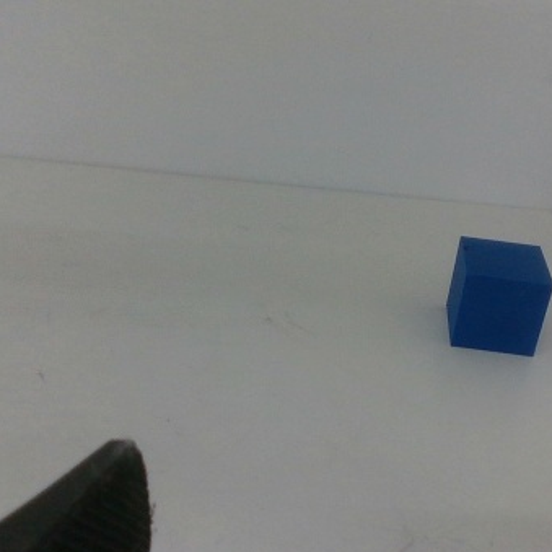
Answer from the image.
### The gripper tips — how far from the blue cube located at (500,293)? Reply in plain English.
The distance separating the blue cube located at (500,293) from the fingertips is 32.7 cm.

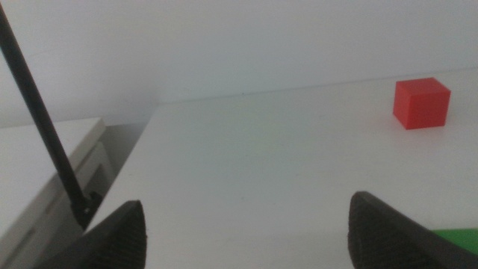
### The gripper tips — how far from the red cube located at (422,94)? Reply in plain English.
The distance separating the red cube located at (422,94) from the fingertips is 41.9 cm.

